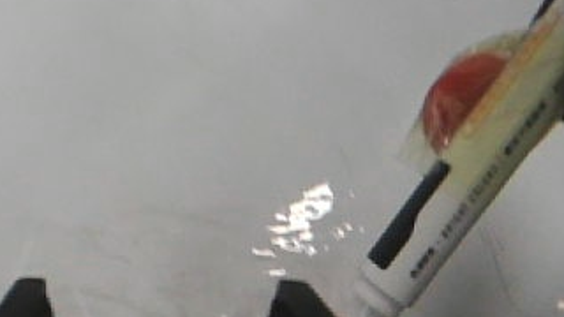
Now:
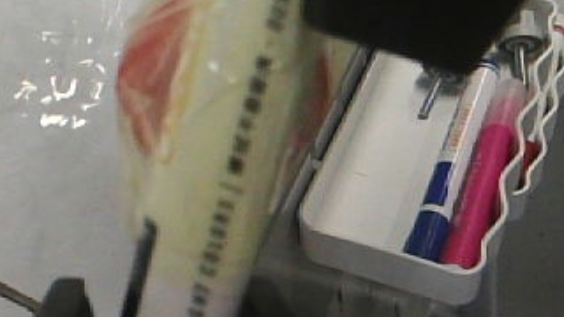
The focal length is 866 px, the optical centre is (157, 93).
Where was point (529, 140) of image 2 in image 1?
out of view
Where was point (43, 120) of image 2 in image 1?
out of view
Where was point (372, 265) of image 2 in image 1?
out of view
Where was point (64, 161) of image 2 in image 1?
out of view
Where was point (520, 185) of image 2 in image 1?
out of view
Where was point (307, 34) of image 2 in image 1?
moved
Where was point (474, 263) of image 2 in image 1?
out of view
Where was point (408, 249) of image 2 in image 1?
out of view
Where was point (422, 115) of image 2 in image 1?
out of view
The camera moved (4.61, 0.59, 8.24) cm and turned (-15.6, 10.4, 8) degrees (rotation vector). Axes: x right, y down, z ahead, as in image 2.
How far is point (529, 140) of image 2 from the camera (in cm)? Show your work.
Same point in image 1: out of view, so can't triangulate
Depth by eye ≈ 45.2 cm
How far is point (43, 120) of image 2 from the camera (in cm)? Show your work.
Same point in image 1: out of view, so can't triangulate
Depth by eye ≈ 23.0 cm
